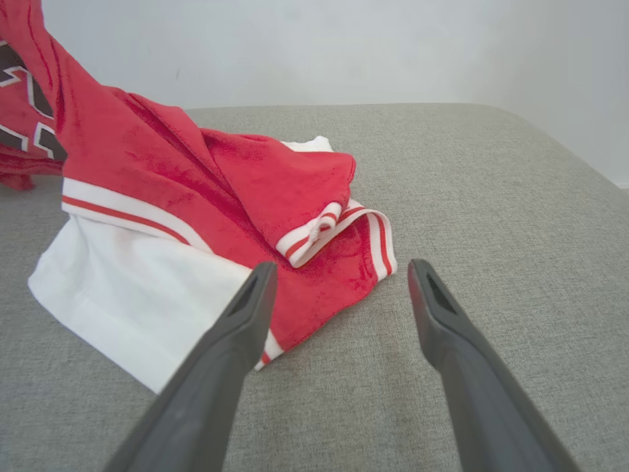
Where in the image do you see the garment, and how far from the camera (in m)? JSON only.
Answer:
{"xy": [193, 183], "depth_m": 0.203}

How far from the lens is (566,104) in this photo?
0.62 m

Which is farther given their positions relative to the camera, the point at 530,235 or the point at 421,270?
the point at 530,235

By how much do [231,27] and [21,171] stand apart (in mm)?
410

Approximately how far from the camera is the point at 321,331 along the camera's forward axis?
17.1 centimetres

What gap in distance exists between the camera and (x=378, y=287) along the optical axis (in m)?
0.19

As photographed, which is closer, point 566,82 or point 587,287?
point 587,287

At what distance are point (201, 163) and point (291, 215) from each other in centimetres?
6.6

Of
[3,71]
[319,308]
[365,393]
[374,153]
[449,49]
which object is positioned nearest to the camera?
[365,393]

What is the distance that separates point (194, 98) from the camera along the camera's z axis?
1.977 feet

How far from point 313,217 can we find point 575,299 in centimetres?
16.4

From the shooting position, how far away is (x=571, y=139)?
2.162ft

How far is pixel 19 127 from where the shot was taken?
21.7cm

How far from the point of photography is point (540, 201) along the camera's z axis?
24.8 centimetres

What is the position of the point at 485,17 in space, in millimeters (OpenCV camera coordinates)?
(282, -362, 528)

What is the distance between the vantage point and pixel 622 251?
205mm

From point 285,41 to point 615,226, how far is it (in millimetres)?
523

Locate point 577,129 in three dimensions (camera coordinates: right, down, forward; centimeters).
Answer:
(56.0, -23.0, 64.7)
